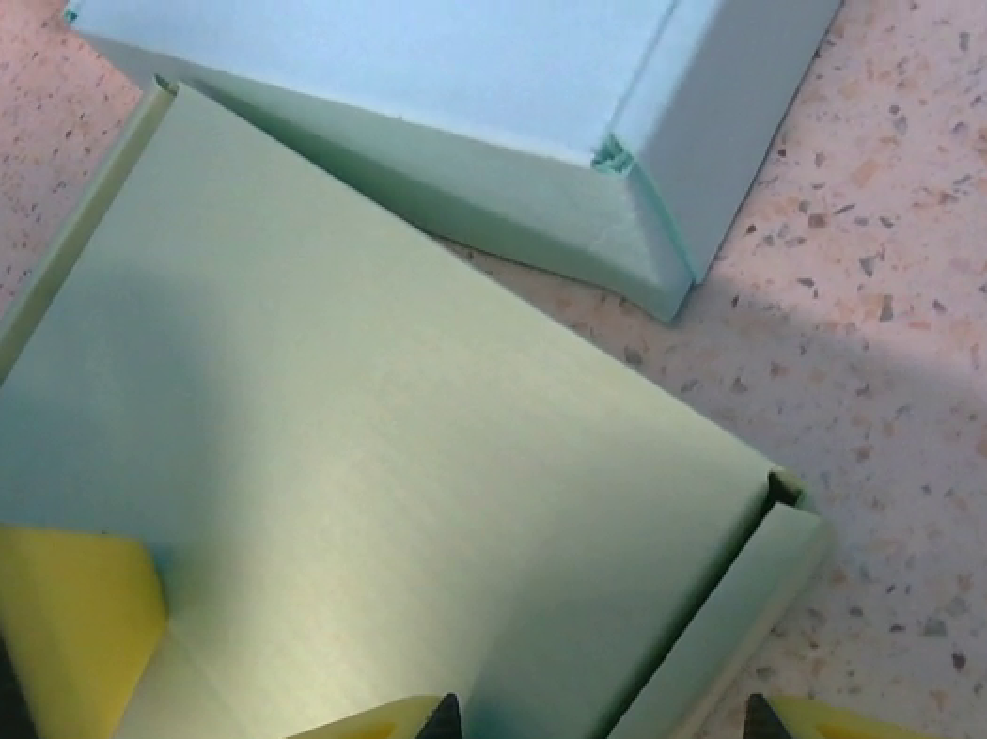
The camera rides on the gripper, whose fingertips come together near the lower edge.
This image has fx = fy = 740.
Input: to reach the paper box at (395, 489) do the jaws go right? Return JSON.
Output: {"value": false}
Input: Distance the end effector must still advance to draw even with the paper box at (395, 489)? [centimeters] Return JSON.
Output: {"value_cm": 2.8}
